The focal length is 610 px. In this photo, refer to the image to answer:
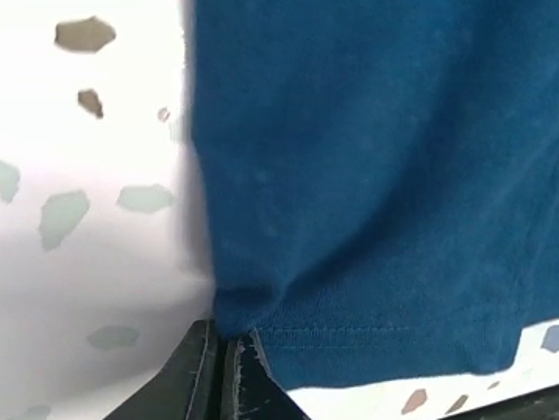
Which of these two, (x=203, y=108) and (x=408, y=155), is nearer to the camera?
(x=203, y=108)

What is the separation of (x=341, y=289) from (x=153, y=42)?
75 millimetres

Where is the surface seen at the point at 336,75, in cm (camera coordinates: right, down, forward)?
(1.2, -2.8, 12.9)

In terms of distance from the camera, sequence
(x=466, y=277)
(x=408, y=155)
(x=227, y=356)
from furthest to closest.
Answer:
(x=466, y=277) → (x=408, y=155) → (x=227, y=356)

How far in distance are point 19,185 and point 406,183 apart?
87 mm

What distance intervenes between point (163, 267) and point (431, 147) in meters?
0.069

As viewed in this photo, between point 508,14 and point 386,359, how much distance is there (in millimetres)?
94

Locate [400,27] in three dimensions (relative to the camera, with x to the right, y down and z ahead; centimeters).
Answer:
(2.5, -3.8, 13.0)

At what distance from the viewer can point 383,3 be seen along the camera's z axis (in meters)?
0.127

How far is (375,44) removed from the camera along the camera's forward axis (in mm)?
130

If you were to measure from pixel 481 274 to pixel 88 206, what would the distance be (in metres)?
0.110

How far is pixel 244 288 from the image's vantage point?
0.474 ft

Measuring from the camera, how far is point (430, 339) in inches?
6.83

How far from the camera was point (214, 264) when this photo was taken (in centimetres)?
14.0

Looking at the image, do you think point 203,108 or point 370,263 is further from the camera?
point 370,263

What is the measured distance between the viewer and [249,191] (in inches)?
5.23

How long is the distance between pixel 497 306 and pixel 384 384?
4.1 cm

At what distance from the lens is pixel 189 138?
12.5 cm

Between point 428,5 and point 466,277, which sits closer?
point 428,5

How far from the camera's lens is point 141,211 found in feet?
0.419

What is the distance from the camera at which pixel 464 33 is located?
13.6 centimetres

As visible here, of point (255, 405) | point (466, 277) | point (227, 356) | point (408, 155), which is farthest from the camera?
point (466, 277)

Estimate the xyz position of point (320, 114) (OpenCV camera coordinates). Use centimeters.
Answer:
(0.9, -2.0, 13.1)
